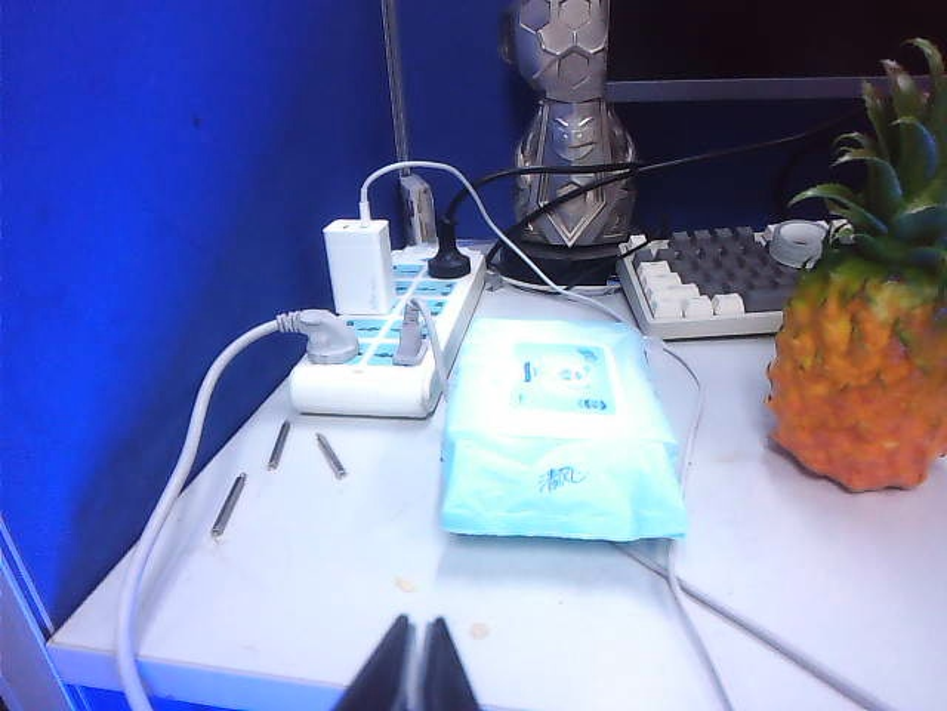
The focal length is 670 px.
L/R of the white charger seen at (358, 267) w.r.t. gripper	left
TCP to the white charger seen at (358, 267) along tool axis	42 cm
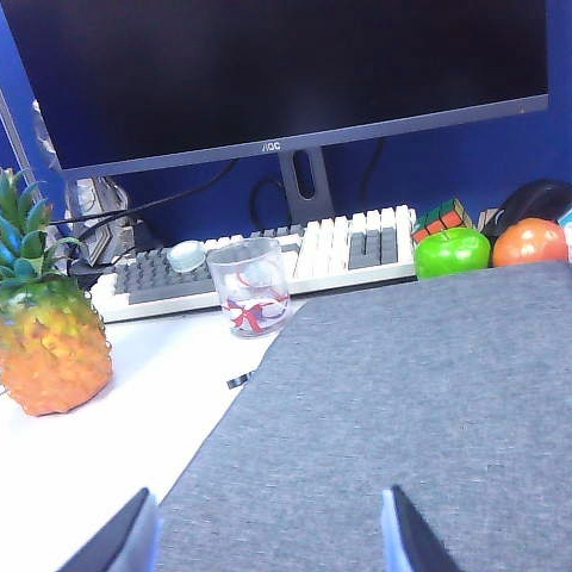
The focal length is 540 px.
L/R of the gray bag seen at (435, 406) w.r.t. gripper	right
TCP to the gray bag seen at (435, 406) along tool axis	21 cm
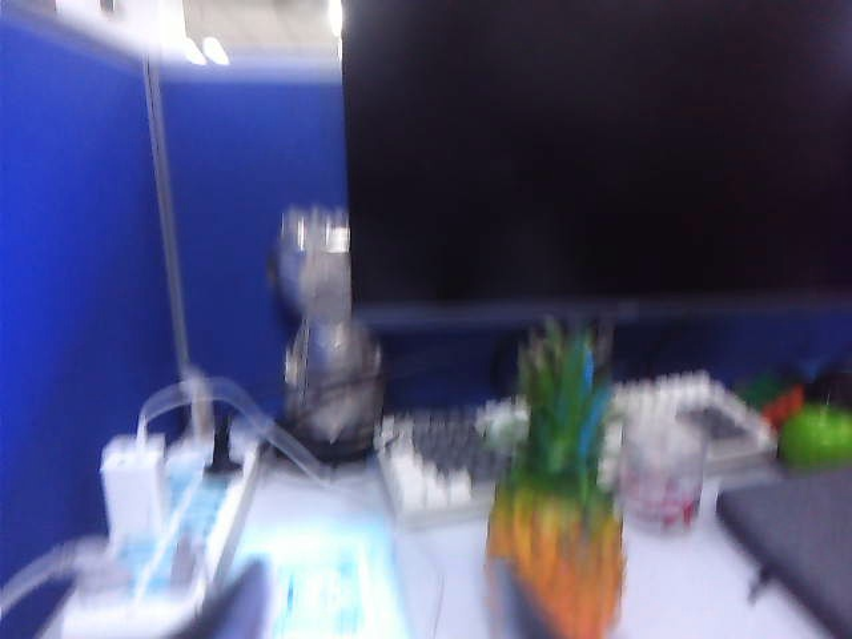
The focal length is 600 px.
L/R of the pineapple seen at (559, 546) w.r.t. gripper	right
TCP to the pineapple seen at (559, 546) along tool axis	22 cm
